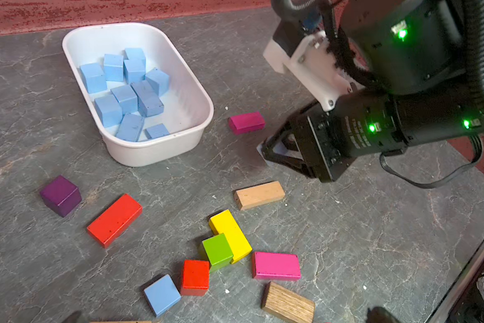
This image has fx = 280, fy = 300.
Q1. If we keep only the pixel columns to the right of the red cube near (196, 269)'s center, is the pale blue cube near (107, 108)'s center kept?
A1. no

Q2. If the image is given a quarter turn counterclockwise, would the pale blue cube near (107, 108) end up above or below the red cube near (196, 269)?
A2. below

